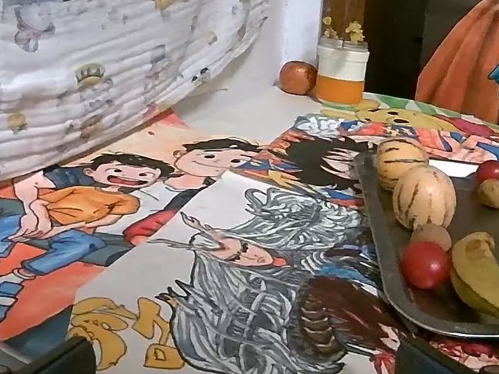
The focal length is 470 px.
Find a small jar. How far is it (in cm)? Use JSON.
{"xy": [341, 58], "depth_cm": 69.9}
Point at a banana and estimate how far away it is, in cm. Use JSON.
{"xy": [482, 284], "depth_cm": 22.9}
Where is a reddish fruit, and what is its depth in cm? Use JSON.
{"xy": [425, 264], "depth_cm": 26.5}
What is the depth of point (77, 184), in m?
0.374
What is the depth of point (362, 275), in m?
0.270
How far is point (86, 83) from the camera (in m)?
0.362
